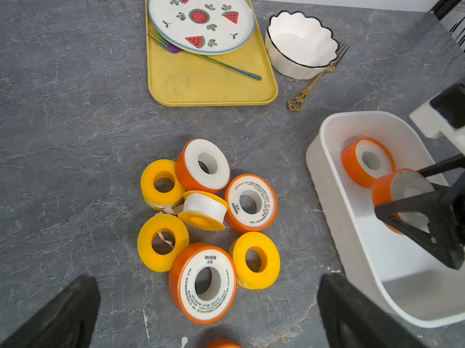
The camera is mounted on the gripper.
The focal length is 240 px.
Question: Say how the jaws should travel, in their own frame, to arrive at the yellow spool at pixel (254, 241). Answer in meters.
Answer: 0.057 to the right / 0.140 down / 0.151 forward

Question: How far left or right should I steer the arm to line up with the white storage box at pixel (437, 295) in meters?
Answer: 0.287 to the right

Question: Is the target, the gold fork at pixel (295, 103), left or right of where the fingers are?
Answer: right

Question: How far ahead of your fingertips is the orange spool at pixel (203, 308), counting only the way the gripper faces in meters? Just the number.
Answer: 0.090

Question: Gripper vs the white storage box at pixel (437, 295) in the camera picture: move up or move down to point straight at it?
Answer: down

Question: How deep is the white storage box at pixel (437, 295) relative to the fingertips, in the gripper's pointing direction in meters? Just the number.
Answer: 0.128

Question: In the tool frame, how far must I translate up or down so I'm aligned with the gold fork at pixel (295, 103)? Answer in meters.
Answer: 0.041 down

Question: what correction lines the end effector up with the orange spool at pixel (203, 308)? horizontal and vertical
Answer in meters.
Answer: 0.004 to the left / 0.162 down

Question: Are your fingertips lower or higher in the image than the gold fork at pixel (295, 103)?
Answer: lower

